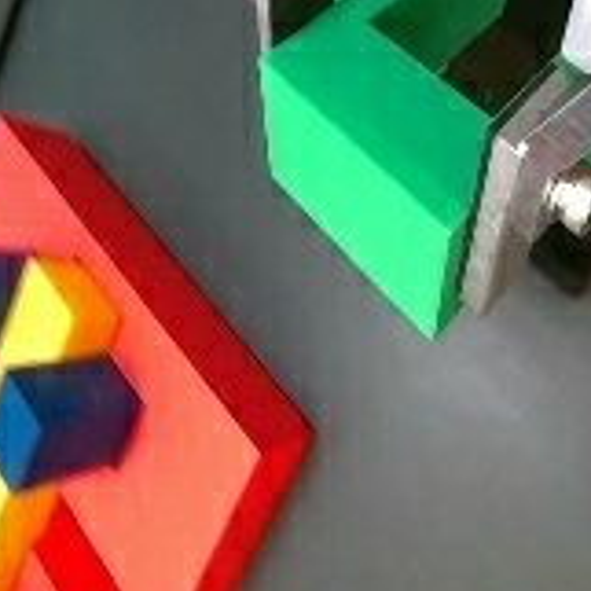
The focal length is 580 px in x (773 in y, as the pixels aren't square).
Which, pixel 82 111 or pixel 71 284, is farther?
pixel 82 111

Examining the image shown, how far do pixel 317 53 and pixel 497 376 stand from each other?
156 millimetres

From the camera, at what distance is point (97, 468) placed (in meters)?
0.294

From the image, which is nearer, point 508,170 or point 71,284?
point 508,170

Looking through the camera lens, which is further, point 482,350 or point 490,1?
point 482,350

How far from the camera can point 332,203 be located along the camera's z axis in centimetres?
15.7

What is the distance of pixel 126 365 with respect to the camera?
301mm

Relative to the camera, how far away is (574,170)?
0.110 metres

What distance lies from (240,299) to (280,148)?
0.558ft

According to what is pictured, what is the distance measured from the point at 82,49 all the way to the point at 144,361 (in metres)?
0.194

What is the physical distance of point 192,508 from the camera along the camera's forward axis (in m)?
0.279

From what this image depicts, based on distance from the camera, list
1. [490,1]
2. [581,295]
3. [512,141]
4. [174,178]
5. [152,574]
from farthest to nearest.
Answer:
[174,178], [152,574], [581,295], [490,1], [512,141]

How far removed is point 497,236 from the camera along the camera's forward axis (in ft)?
0.383

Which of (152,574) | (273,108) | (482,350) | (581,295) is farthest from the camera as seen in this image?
(152,574)

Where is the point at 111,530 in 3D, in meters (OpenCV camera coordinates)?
(-0.094, 0.091, 0.305)

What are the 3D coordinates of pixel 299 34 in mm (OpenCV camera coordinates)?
(1, -54, 160)

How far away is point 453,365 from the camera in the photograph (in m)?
0.270

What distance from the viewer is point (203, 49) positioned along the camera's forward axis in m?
0.347

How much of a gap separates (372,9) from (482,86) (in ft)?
0.373

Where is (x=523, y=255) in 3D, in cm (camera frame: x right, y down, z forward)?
(5.2, -0.7, 12.7)

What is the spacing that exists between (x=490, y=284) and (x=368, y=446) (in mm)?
175

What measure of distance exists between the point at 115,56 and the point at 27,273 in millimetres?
139

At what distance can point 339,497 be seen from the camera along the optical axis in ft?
0.983
